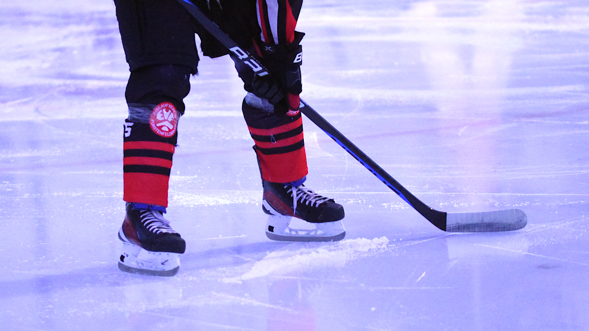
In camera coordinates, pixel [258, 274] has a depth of 3.2 meters.
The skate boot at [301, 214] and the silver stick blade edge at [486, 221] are 0.7 meters apart.
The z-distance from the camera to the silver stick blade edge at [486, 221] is 3.5 meters.
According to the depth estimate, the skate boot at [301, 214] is 3.6 meters from the camera.
